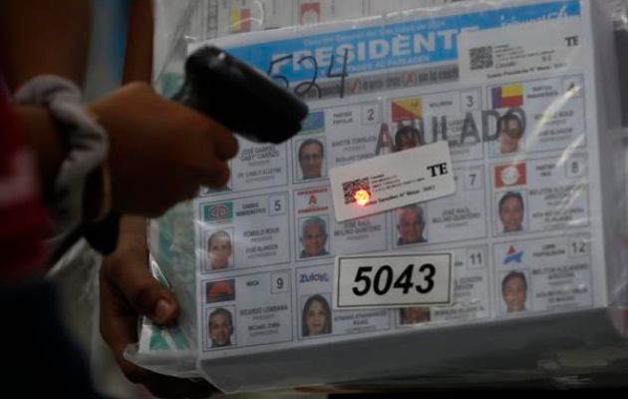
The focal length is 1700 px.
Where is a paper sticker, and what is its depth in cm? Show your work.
Position in the image: (392, 181)
Opposite edges: (333, 197), (451, 165)
Apparent size = sqrt((451 - 333)**2 + (197 - 165)**2) = 122 px
Physical size ~ 8.6 cm
Distance = focal length * physical size / apparent size = 1700 * 8.6 / 122 = 119.8 cm
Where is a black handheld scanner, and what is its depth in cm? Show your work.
Position in the image: (240, 97)
Opposite edges: (185, 68), (300, 129)
Apparent size = sqrt((300 - 185)**2 + (129 - 68)**2) = 130 px
Physical size ~ 8.4 cm
Distance = focal length * physical size / apparent size = 1700 * 8.4 / 130 = 109.8 cm
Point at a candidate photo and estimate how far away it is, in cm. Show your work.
Position in the image: (316, 316)
Opposite edges: (314, 334), (318, 295)
Apparent size = sqrt((318 - 314)**2 + (334 - 295)**2) = 39 px
Physical size ~ 2.8 cm
Distance = focal length * physical size / apparent size = 1700 * 2.8 / 39 = 122.1 cm
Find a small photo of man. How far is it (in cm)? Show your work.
Position in the image: (313, 237)
Opposite edges: (312, 256), (315, 216)
Apparent size = sqrt((315 - 312)**2 + (256 - 216)**2) = 40 px
Physical size ~ 2.9 cm
Distance = focal length * physical size / apparent size = 1700 * 2.9 / 40 = 123.2 cm
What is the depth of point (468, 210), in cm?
118.2
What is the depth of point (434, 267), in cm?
118.1
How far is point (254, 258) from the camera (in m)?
1.227
